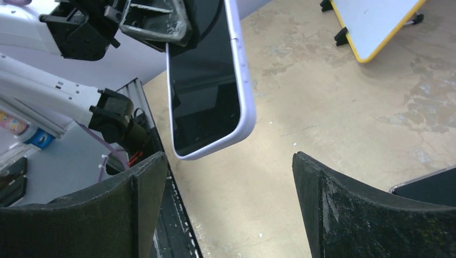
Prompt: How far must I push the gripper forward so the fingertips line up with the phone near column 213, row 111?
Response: 2.2 cm

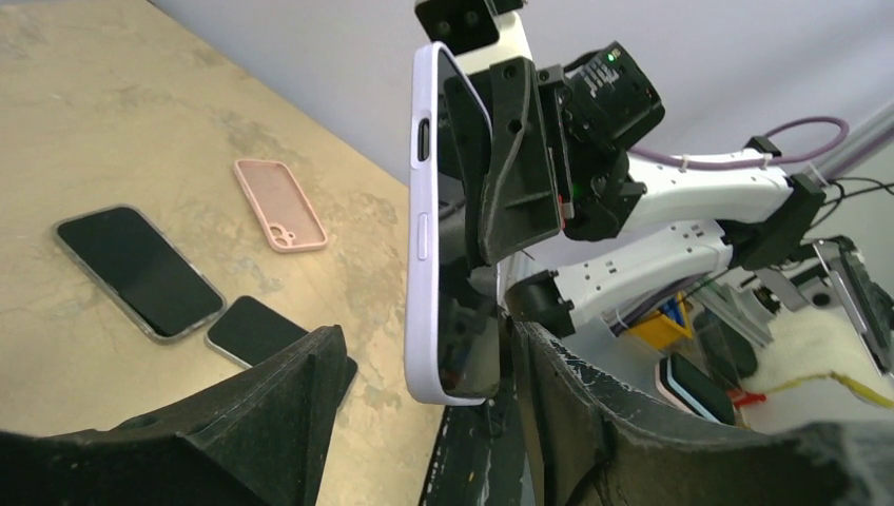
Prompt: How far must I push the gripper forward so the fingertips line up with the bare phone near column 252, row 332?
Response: 16.5 cm

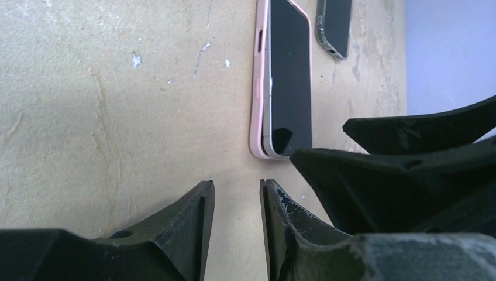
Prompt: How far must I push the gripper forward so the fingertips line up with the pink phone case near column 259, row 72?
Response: 10.3 cm

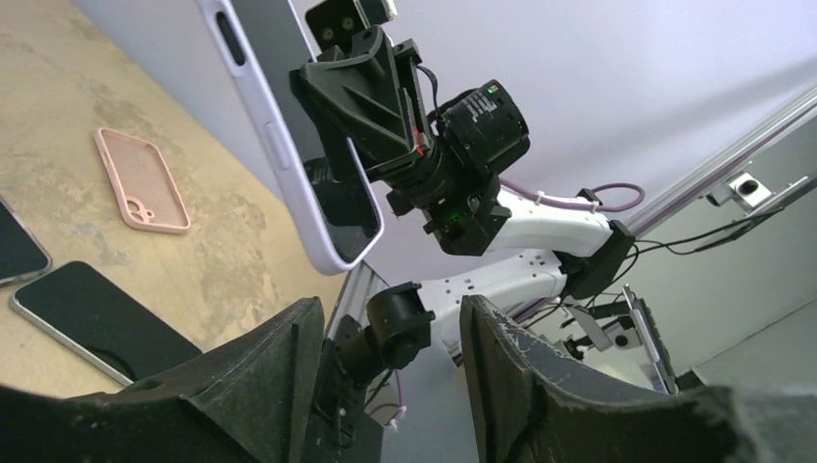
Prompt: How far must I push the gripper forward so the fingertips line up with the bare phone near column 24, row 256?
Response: 13.1 cm

